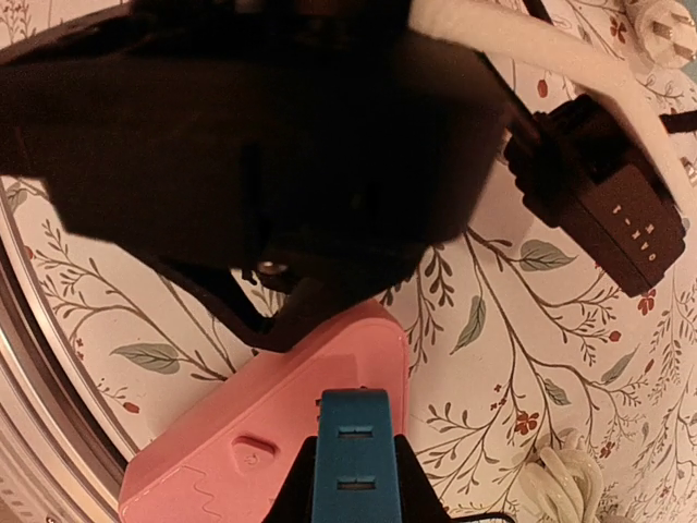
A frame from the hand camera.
Q: Where along the depth axis is the spot at pixel (280, 466), counting from the camera (mm)? Just the number.
A: 114
Q: distance from camera to the spot at pixel (611, 33) (mm)? Just the number.
A: 129
Q: Need depth of the spot at pixel (34, 265) from the camera. Use mm. Just the number.
A: 126
Q: Distance from the spot at pixel (611, 33) to the spot at pixel (280, 466) (mm)? Just the number.
A: 241
Q: Which has the lower depth value, the spot at pixel (627, 32) or the spot at pixel (204, 452)?
A: spot at pixel (204, 452)
Q: Estimate how far the spot at pixel (204, 452) lies from the spot at pixel (433, 367) in the physical scene. Use mm. Just the number.
A: 98
